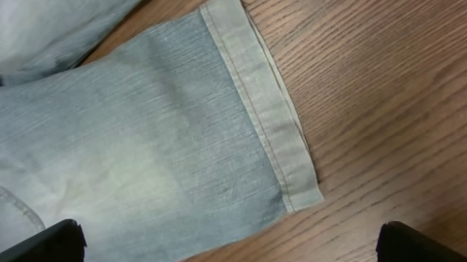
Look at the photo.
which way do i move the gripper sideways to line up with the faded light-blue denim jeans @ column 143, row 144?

Left.

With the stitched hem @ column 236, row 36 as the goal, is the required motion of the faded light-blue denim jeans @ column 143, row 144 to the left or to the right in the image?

Right.

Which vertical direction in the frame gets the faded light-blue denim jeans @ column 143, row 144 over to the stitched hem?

Up.

